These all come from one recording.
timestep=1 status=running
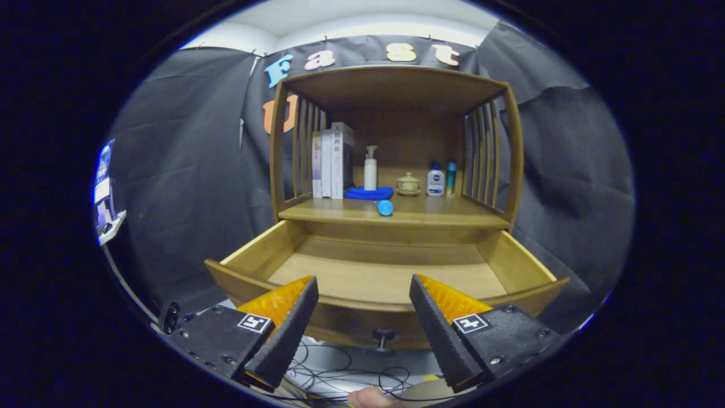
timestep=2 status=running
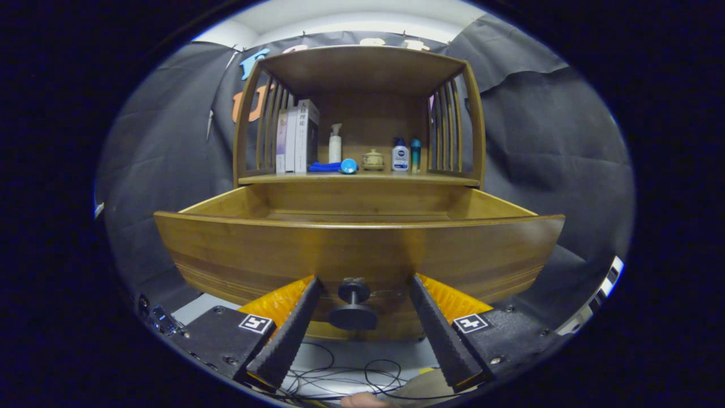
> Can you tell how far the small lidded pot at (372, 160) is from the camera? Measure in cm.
58.9 cm
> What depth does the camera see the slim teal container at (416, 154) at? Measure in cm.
63.1 cm
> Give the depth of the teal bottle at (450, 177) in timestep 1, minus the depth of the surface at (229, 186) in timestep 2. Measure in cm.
-31.6 cm
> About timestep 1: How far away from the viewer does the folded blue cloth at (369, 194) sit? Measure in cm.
55.7 cm
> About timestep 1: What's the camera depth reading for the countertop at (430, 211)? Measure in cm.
42.7 cm
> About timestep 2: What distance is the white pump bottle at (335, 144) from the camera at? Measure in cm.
59.8 cm
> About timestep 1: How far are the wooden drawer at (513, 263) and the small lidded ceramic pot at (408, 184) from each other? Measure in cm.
42.6 cm
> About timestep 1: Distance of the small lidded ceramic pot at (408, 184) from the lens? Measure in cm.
58.9 cm
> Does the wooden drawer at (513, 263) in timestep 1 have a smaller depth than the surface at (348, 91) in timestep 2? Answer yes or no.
Yes
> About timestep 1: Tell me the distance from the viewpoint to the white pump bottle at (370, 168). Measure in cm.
61.9 cm
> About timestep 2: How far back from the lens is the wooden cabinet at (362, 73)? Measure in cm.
41.7 cm
